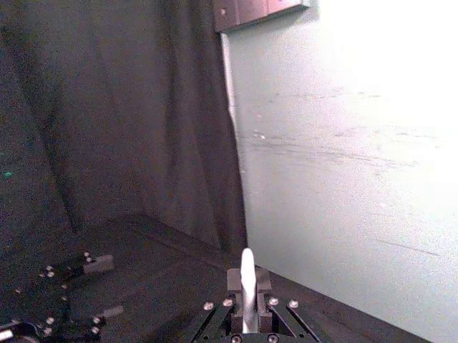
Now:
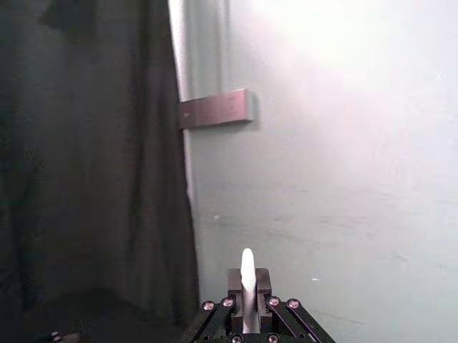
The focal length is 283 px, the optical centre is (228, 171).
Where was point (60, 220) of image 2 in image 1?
[94, 142]
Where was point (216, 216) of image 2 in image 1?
[263, 137]
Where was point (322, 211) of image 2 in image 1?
[400, 121]
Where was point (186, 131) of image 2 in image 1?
[224, 35]
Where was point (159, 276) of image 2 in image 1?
[203, 202]
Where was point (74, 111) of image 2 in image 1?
[91, 13]
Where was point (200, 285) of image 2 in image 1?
[246, 212]
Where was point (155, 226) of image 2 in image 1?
[195, 150]
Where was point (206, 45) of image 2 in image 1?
out of view
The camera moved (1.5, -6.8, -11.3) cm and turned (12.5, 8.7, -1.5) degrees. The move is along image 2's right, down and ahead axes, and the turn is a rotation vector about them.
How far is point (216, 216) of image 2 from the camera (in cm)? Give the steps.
Match in image 1: (263, 137)
Lens distortion: small
With the camera's turn undone = (263, 137) rotated by (-12.5, -8.7, 1.5) degrees = (220, 199)
Parallax in y = 199 - 216 = -17 px
Pixels from centre = 199 - 171 = 28 px
Depth = (focal length * move down - pixels from centre * move ahead) / parallax = (283 * (-6.8) - 28 * (-11.3)) / (-17) = (-1924.4 - (-316.4)) / (-17) = -1608 / (-17) = 94.6 cm
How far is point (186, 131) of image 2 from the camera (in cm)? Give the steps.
Match in image 1: (224, 35)
Lens distortion: small
With the camera's turn undone = (224, 35) rotated by (-12.5, -8.7, 1.5) degrees = (185, 103)
Parallax in y = 103 - 131 = -28 px
Pixels from centre = 103 - 171 = -68 px
Depth = (focal length * move down - pixels from centre * move ahead) / parallax = (283 * (-6.8) - (-68) * (-11.3)) / (-28) = (-1924.4 - 768.4) / (-28) = -2692.8 / (-28) = 96.2 cm
